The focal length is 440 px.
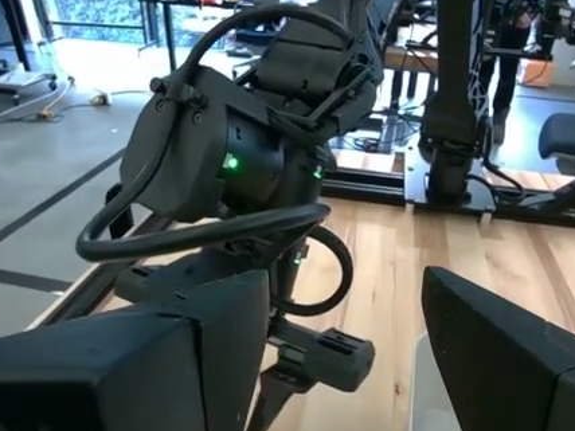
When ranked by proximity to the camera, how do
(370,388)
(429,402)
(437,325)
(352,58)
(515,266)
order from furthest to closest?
(515,266) > (370,388) > (429,402) > (352,58) > (437,325)

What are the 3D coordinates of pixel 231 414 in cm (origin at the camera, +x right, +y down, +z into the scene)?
(-0.9, 3.4, 7.5)

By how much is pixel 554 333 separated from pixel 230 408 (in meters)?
0.055

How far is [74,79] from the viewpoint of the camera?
401.3cm

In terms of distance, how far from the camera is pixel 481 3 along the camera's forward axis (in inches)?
17.53

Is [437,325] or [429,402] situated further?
[429,402]

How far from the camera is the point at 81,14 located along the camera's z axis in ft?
15.394

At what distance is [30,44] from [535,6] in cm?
453.1

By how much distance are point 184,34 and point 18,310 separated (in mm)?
3614

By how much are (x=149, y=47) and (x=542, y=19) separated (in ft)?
13.145

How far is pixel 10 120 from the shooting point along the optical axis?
3.342 metres

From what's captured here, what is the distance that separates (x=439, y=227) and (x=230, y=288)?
21.60 inches

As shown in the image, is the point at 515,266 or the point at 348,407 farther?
the point at 515,266

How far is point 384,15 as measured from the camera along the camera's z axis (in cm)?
28.9

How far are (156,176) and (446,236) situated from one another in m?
0.455

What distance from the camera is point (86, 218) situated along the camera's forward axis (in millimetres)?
2191

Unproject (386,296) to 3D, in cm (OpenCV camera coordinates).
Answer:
(10.8, 8.7, 46.9)

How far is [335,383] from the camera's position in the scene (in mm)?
255

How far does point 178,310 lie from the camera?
0.225 feet

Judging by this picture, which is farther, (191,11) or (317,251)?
(191,11)

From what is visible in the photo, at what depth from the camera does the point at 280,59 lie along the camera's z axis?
268 millimetres

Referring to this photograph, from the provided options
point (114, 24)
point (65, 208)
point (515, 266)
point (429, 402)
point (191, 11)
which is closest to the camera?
point (429, 402)

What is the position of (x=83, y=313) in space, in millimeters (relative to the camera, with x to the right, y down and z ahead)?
(-196, 95, 427)
